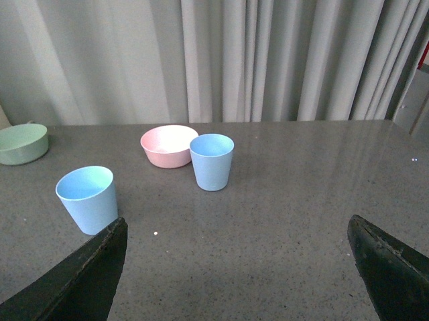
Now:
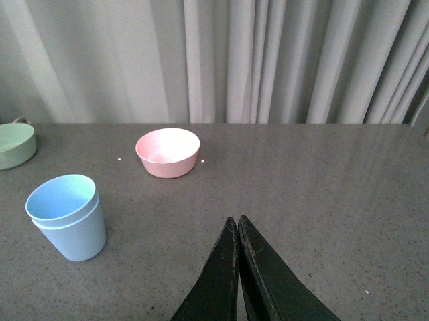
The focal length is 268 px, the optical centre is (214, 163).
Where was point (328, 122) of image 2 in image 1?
[317, 119]
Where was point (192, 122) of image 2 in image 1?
[191, 121]
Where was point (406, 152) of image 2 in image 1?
[388, 143]
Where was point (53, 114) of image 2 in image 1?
[62, 116]
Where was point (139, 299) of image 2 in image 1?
[148, 265]
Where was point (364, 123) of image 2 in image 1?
[349, 119]
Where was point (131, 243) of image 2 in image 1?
[139, 221]
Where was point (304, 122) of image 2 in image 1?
[295, 119]
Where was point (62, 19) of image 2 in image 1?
[72, 30]
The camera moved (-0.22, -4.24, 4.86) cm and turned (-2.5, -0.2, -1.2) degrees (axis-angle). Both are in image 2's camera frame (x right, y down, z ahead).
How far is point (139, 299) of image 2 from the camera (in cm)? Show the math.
In image 1: (148, 265)
Lens distortion: small
Without the rotation = (148, 265) rotated by (2.5, 0.2, 1.2) degrees = (148, 250)
Shift in y = 250 - 299 = -49 px
Pixels from centre = 250 - 163 = 87 px
Depth = (focal length * move down - pixels from centre * move ahead) / shift = (268 * (-4.24) - 87 * 4.86) / (-49) = (-1136.32 - 422.82) / (-49) = -1559.14 / (-49) = 31.8 cm
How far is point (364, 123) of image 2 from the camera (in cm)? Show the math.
In image 1: (349, 119)
Lens distortion: small
Without the rotation = (349, 119) rotated by (2.5, 0.2, 1.2) degrees = (352, 110)
Shift in y = 110 - 123 = -13 px
Pixels from centre = 110 - 163 = -53 px
Depth = (focal length * move down - pixels from centre * move ahead) / shift = (268 * (-4.24) - (-53) * 4.86) / (-13) = (-1136.32 - (-257.58)) / (-13) = -878.74 / (-13) = 67.6 cm
